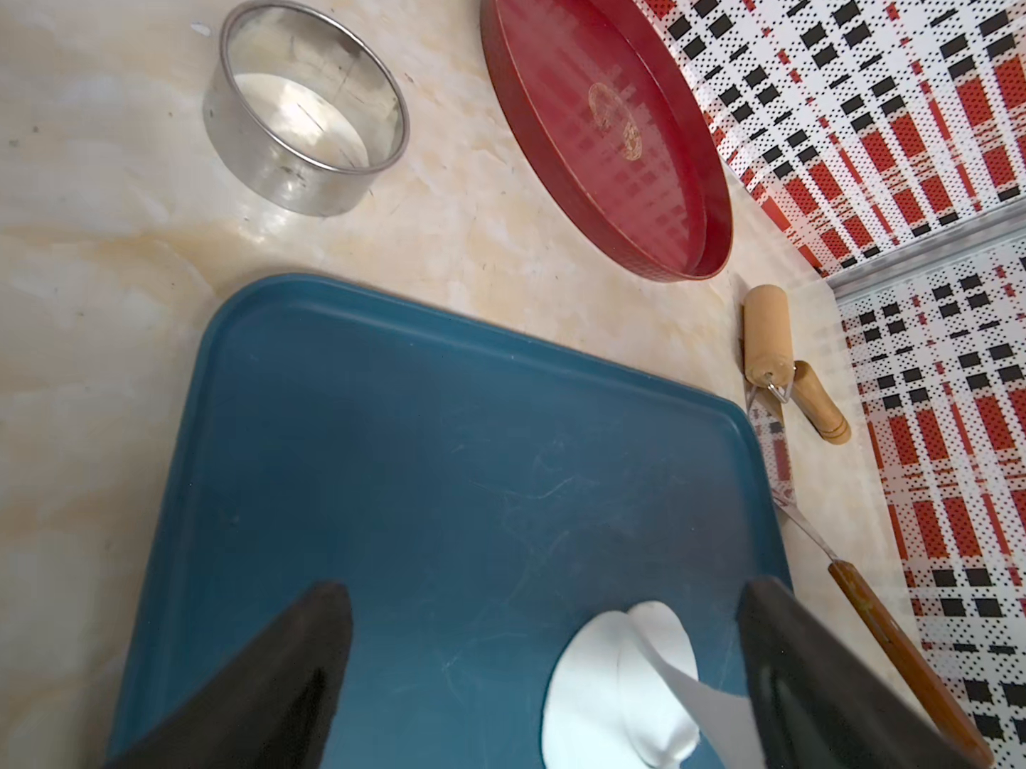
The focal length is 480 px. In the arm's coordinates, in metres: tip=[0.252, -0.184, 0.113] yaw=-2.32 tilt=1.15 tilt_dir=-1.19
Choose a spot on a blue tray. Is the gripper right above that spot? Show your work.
Blue tray: at (441, 431)
Where the gripper would land: (341, 612)
Gap right in the picture ≈ 0.030 m
Gap up in the picture ≈ 0.063 m
Picture right, in the arm's axes = (cos(yaw), sin(yaw)) = (cos(-2.32), sin(-2.32)) = (-0.681, -0.732)
Picture up, in the arm's axes = (-sin(yaw), cos(yaw)) = (0.732, -0.681)
Move = gap right × picture right + gap up × picture up = 0.030 × (-0.681, -0.732) + 0.063 × (0.732, -0.681) = (0.026, -0.065) m
Target = tip + move = (0.252, -0.184) + (0.026, -0.065) = (0.278, -0.249) m
Distance to move = √(0.026² + (-0.065)²) = 0.070 m
Lined up (within 0.02 m)? 0.070 ≥ 0.02, so no
